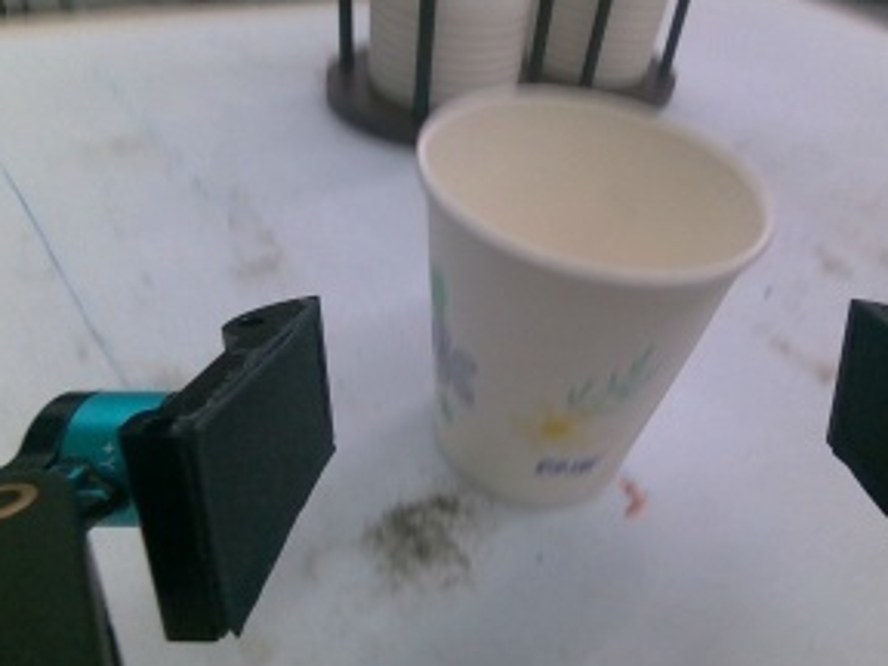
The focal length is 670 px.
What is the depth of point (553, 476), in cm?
16.0
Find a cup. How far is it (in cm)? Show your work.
Position in the image: (599, 217)
Opposite edges: (436, 429), (645, 108)
Span in pixels = sqrt((645 - 436)**2 + (429 - 108)**2) = 383 px
Actual span ~ 9.4 cm
Depth = focal length * actual span / span in pixels = 670 * 9.4 / 383 = 16.4 cm
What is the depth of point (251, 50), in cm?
35.2
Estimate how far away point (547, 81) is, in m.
0.351
